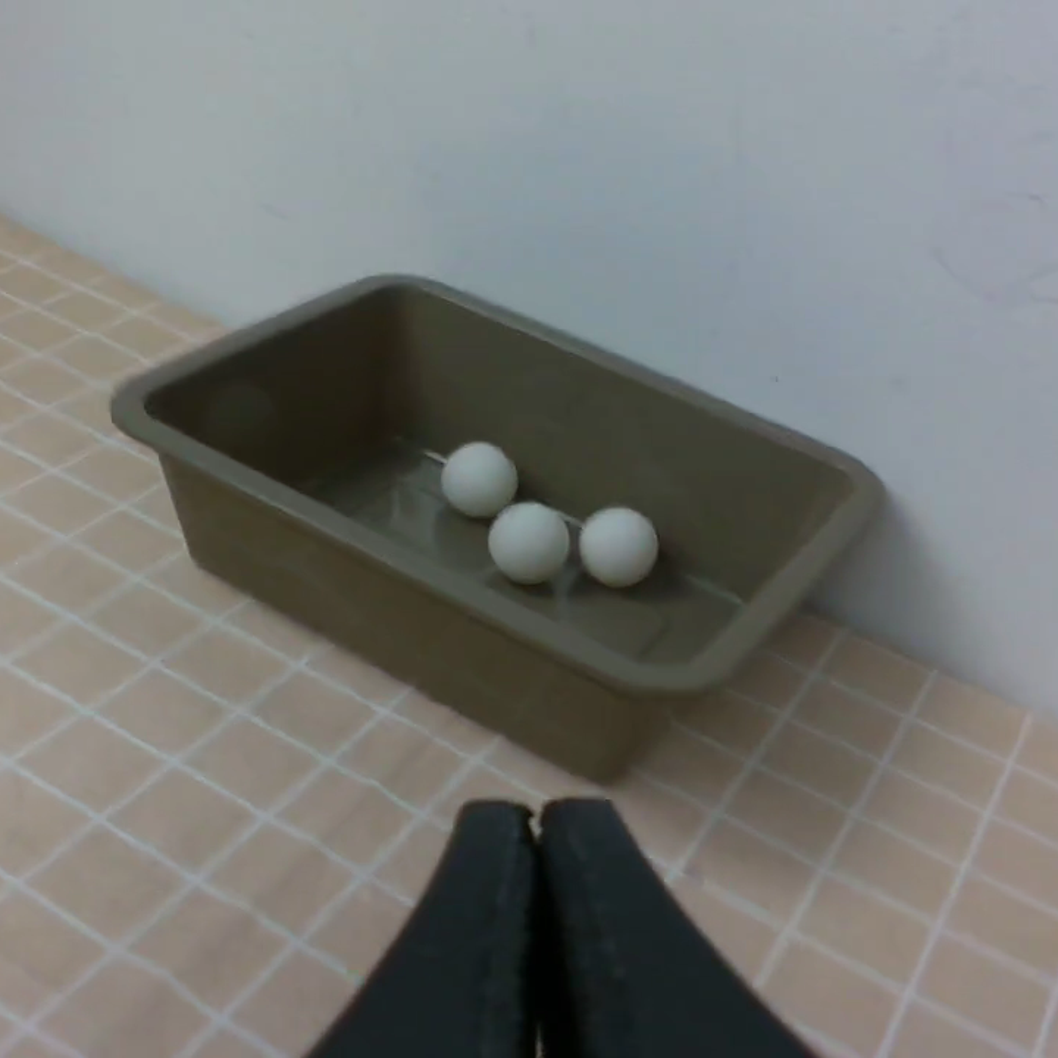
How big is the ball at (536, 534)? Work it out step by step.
Real size: about 4.0 cm
Endpoints: (500, 571), (557, 514)
Apparent size = sqrt((557 - 500)^2 + (571 - 514)^2) = 81 px
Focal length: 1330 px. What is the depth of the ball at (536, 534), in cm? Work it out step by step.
Distance from the camera = focal length * real size / apparent size = 1330 * 4.0 / 81 = 65.7 cm
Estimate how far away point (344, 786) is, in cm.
54.5
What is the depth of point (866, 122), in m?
0.56
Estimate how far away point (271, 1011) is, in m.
0.46
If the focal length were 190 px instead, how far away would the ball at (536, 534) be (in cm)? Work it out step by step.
Distance from the camera = focal length * real size / apparent size = 190 * 4.0 / 81 = 9.4 cm
